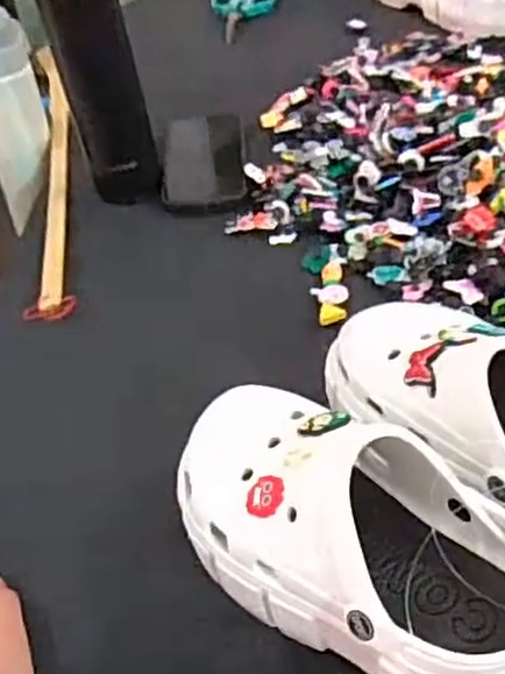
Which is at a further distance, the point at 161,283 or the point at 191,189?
the point at 191,189

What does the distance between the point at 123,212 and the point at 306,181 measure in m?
0.166

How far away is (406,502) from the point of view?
1.348 feet

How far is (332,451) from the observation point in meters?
0.390

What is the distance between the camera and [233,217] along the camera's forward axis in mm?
728

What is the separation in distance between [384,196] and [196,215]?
0.552 ft

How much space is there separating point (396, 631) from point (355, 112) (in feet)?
1.918

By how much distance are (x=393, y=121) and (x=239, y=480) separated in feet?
1.534

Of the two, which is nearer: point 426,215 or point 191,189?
point 426,215

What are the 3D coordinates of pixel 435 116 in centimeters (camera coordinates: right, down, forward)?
(17.4, -20.1, 75.4)

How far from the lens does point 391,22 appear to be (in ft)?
3.296

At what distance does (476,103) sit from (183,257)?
31.8cm

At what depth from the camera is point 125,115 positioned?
74.3 cm

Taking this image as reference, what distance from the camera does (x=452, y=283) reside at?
0.611 meters

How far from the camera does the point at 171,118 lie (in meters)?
0.872

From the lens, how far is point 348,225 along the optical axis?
2.255 ft

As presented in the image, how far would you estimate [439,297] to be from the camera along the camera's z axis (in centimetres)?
60.9

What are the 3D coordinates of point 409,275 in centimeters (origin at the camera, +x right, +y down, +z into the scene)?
(12.8, -4.8, 63.4)

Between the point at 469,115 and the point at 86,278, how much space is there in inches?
14.93

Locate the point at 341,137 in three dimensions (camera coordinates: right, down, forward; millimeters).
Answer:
(89, -184, 778)
